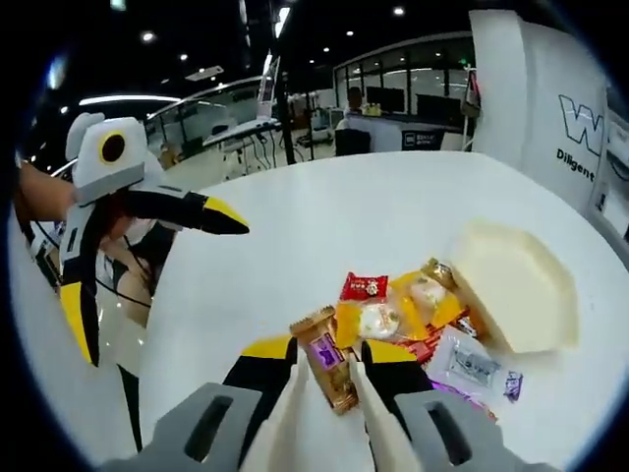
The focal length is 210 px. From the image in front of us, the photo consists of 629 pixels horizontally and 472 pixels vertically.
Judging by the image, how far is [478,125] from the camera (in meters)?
1.614

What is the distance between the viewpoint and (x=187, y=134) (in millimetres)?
3765

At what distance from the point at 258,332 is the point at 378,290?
0.394ft

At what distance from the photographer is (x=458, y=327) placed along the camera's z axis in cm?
14.8

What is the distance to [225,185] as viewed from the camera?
1.634ft

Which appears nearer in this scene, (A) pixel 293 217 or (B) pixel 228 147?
(A) pixel 293 217

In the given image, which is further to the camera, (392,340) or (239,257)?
(239,257)

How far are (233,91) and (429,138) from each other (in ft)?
14.623

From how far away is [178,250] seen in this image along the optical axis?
0.289 meters

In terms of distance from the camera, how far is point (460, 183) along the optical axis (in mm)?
423

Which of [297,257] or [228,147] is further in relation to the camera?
[228,147]

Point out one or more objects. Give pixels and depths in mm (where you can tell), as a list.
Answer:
- brown snack packet (329, 369): 135 mm
- container (516, 284)
- counter (324, 226): 304 mm

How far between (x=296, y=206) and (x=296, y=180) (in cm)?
12.9

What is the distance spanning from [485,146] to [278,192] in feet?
8.210

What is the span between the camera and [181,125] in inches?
140.31

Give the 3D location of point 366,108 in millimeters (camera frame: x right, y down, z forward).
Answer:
(496, -1716, 2162)

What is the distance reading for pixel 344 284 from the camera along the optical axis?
0.673 feet

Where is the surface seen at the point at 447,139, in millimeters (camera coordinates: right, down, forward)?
(1377, -1211, 1842)
